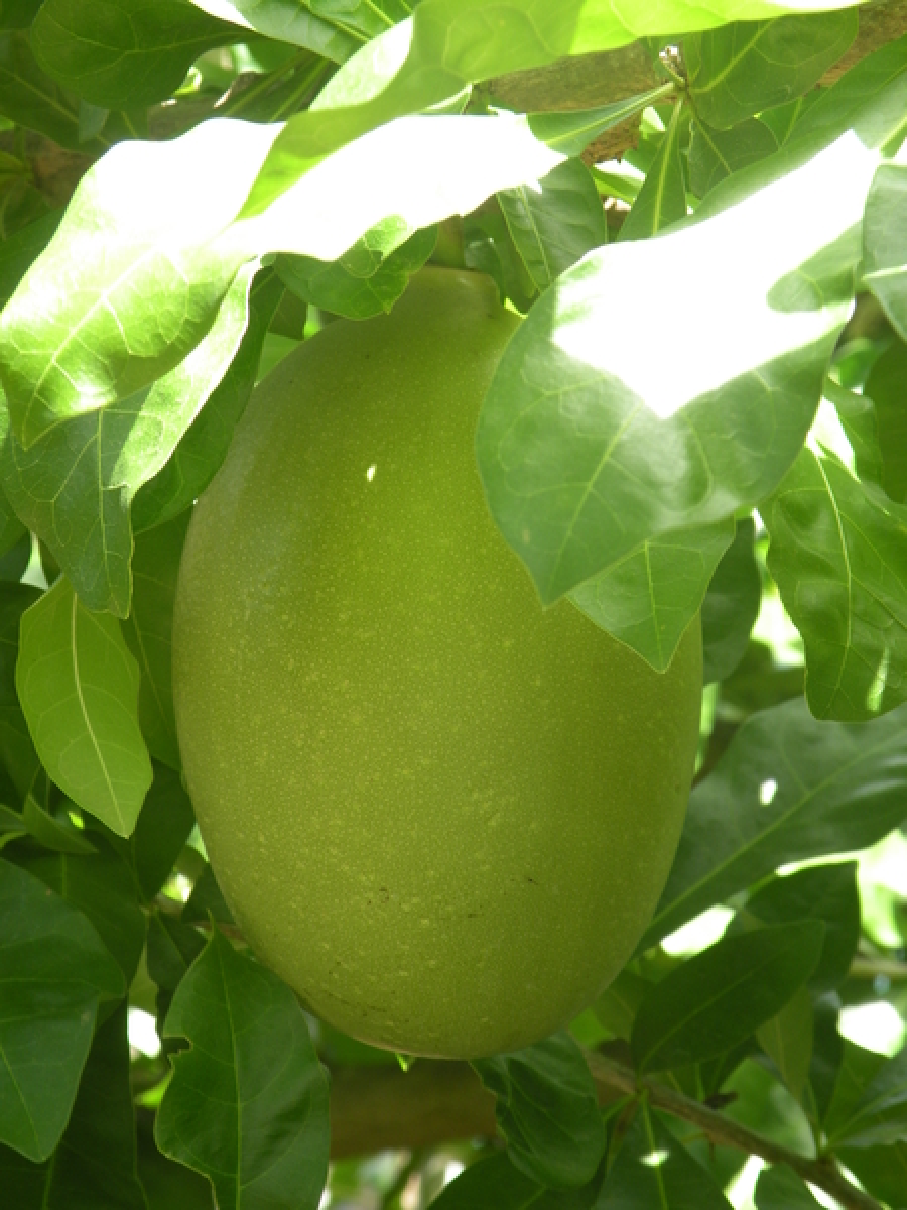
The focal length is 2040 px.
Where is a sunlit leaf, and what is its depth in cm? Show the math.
Location: (83, 706)
Edge pixels: (51, 589), (121, 833)
Size in the image = sqrt((121 - 51)^2 + (833 - 589)^2) = 254 px
Physical size ≈ 6.8 cm
Depth = focal length * physical size / size in the image = 2040 * 6.8 / 254 = 54.6 cm
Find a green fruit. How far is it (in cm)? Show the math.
Location: (416, 704)
Edge pixels: (325, 329), (500, 1049)
Size in the image = sqrt((500 - 325)^2 + (1049 - 329)^2) = 741 px
Physical size ≈ 19.5 cm
Depth = focal length * physical size / size in the image = 2040 * 19.5 / 741 = 53.7 cm
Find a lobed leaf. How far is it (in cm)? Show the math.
Location: (684, 410)
Edge pixels: (510, 543), (873, 156)
Size in the image = sqrt((873 - 510)^2 + (543 - 156)^2) = 531 px
Physical size ≈ 9.9 cm
Depth = focal length * physical size / size in the image = 2040 * 9.9 / 531 = 38.0 cm
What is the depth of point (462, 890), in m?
0.529
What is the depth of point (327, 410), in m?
0.554
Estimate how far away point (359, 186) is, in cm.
39.8
